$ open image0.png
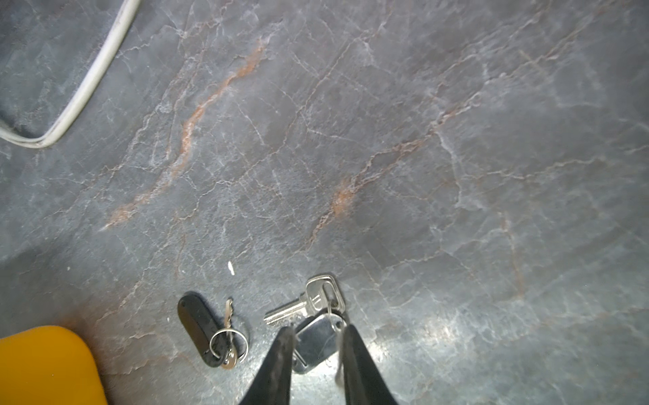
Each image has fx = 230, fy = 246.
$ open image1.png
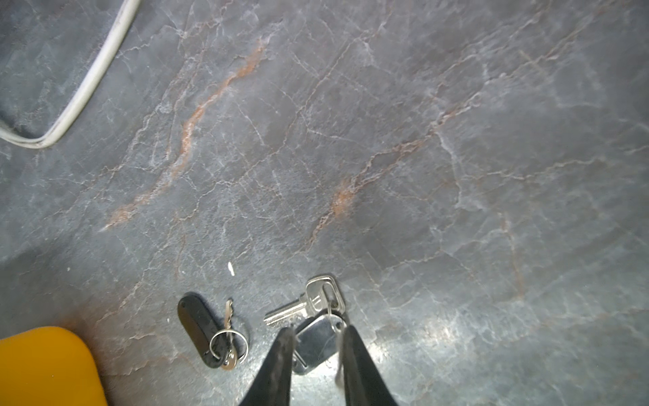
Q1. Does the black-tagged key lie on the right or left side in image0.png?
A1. left

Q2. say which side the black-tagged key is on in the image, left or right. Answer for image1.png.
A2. left

